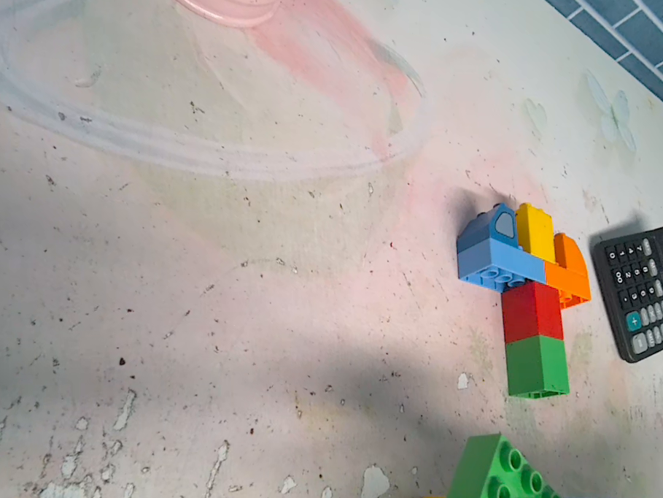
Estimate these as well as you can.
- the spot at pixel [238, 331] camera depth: 25.0 cm
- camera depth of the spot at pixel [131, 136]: 25.6 cm
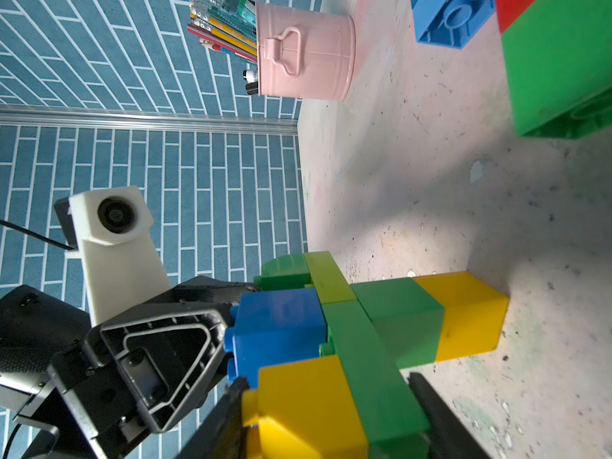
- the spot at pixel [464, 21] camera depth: 14.0 cm
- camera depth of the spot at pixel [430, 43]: 15.0 cm
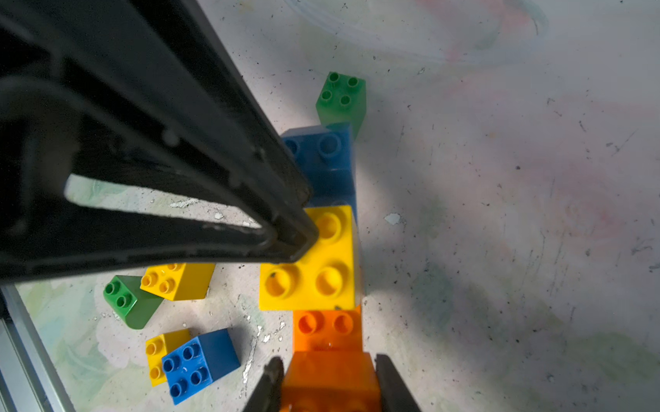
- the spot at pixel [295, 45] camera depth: 29.2 cm
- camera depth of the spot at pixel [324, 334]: 9.3 cm
